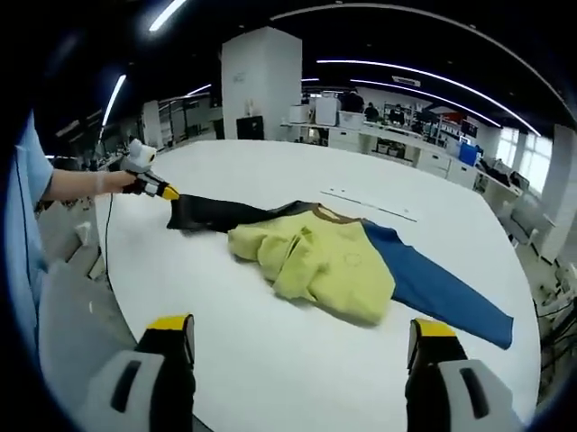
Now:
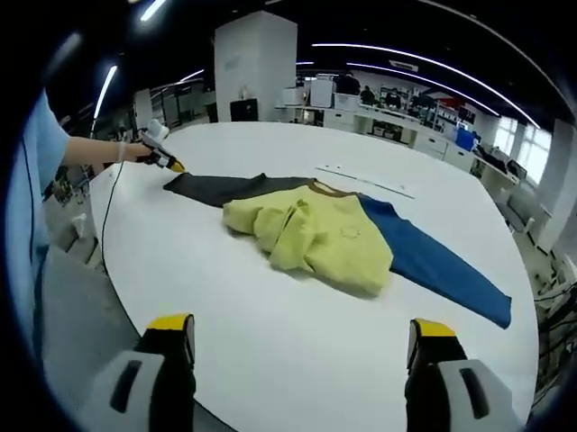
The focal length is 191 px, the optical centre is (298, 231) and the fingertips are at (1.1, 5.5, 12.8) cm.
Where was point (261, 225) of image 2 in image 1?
[264, 253]
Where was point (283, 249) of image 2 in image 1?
[286, 278]
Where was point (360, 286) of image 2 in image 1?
[362, 316]
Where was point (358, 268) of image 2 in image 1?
[361, 298]
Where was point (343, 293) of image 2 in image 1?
[345, 323]
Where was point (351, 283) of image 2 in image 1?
[353, 313]
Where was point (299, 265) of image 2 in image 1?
[302, 295]
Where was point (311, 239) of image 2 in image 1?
[315, 269]
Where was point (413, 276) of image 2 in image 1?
[415, 304]
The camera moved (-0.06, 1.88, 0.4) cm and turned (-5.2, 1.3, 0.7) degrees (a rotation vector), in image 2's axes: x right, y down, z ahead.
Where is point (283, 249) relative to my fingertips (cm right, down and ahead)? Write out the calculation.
Match in image 1: (286, 278)
Lens distortion: too large to triangulate
Estimated depth ≈ 26.6 cm
Right of the camera = (x - centre x) * depth / focal length = (283 - 298) * 26.6 / 191 = -2.1 cm
Down from the camera = (y - centre y) * depth / focal length = (249 - 231) * 26.6 / 191 = 2.5 cm
Offset = (right, down, depth) - fingertips = (-2.1, 2.5, 26.6) - (1.1, 5.5, 12.8) = (-3.2, -3.0, 13.8) cm
Is that point where the fingertips would close? no
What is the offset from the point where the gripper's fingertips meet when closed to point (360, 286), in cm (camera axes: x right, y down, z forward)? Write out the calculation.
Match in image 1: (362, 316)
Lens distortion: too large to triangulate
Estimated depth ≈ 23.7 cm
Right of the camera ≈ 8.2 cm
Down from the camera ≈ 7.4 cm
Offset = (right, down, depth) - fingertips = (8.2, 7.4, 23.7) - (1.1, 5.5, 12.8) = (7.1, 1.9, 10.9) cm
Is that point where the fingertips would close? no
